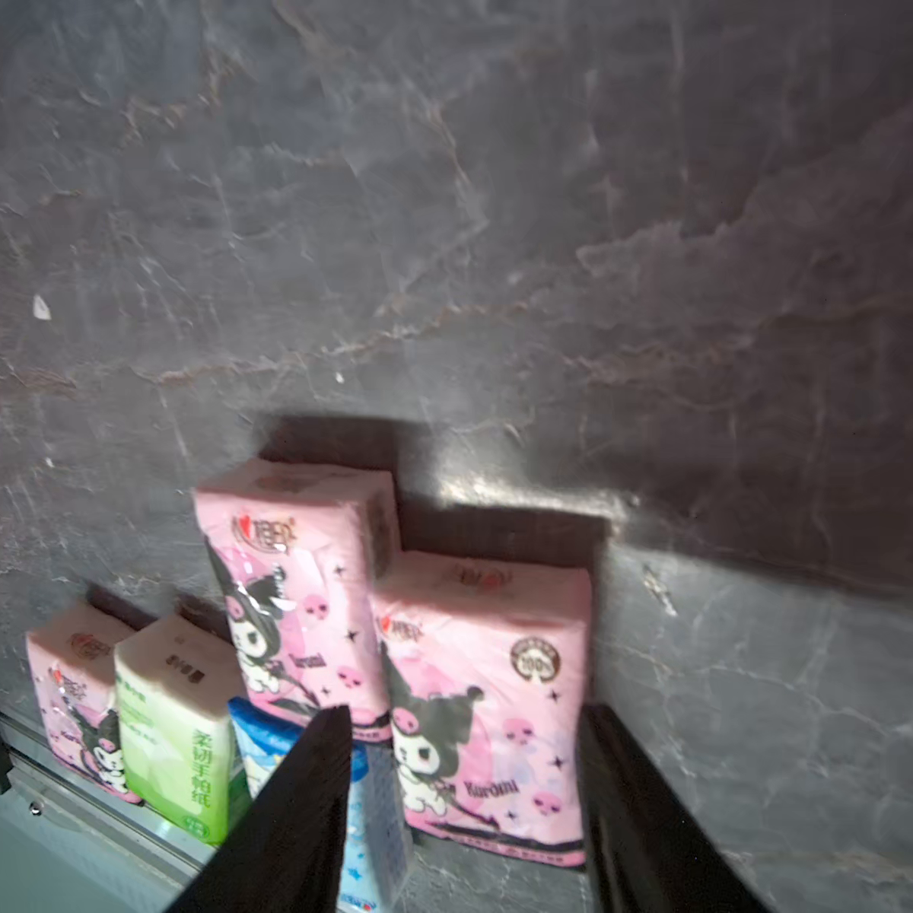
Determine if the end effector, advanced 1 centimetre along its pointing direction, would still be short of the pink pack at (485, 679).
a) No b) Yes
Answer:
b
